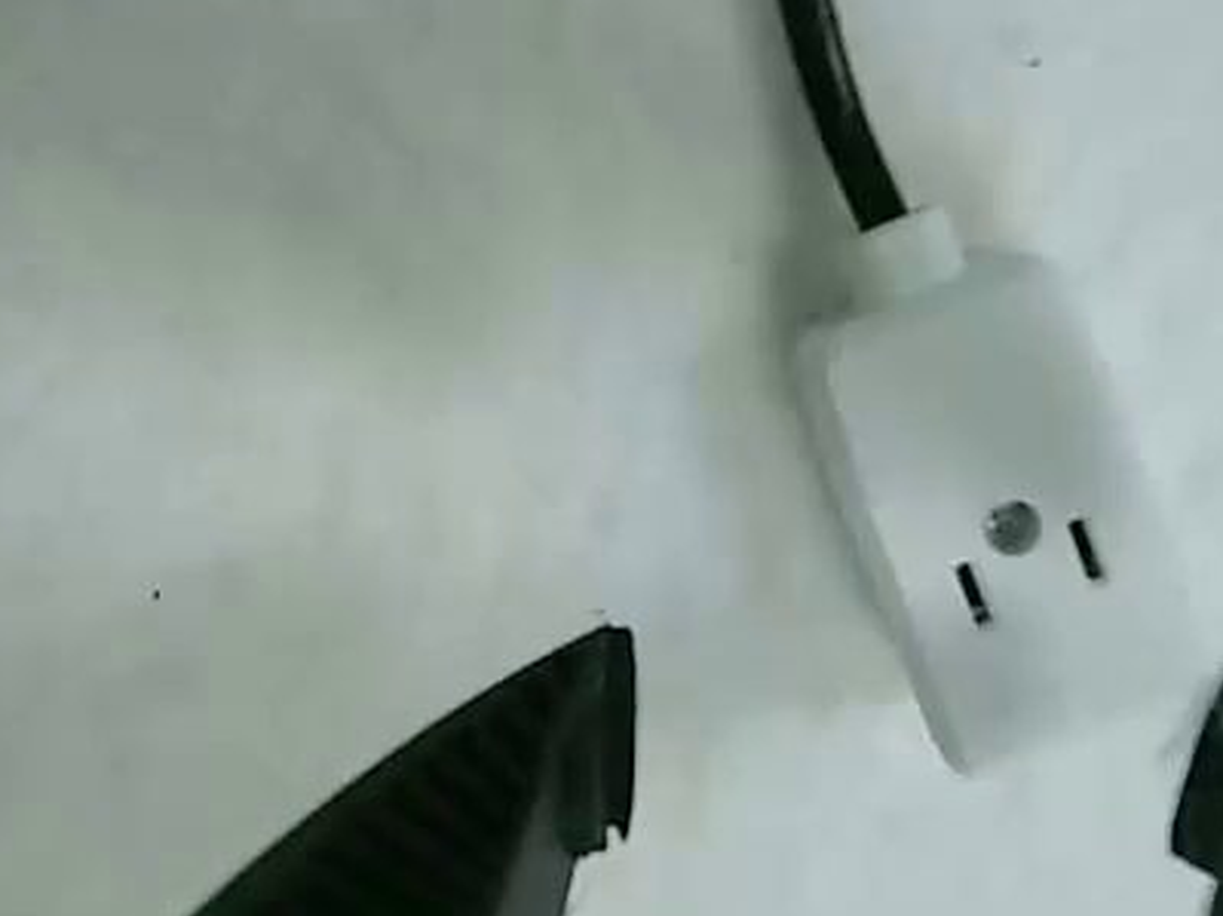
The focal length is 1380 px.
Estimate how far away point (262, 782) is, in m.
0.167
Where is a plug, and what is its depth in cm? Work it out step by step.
Position in the image: (982, 470)
Edge pixels: (891, 226), (1078, 728)
Size in pixels = √((1078 - 891)² + (728 - 226)²) = 536 px
Real size ≈ 5.5 cm
Depth = focal length · real size / size in pixels = 1380 · 5.5 / 536 = 14.2 cm
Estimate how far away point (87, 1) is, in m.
0.138
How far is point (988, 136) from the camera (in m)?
0.148
